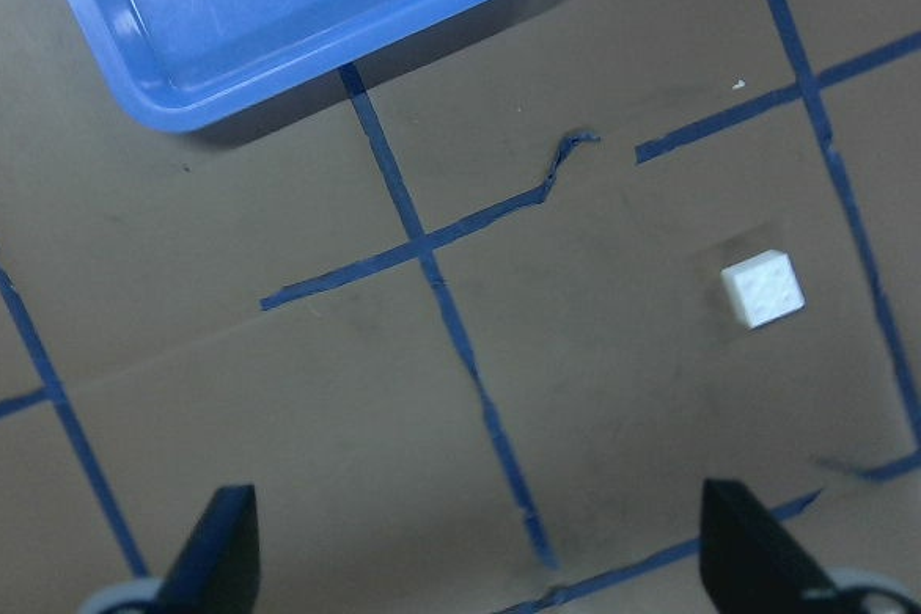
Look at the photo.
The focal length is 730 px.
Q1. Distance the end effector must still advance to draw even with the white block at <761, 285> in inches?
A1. Something like 9.9 inches.

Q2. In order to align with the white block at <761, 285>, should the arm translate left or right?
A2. From what I can see, right.

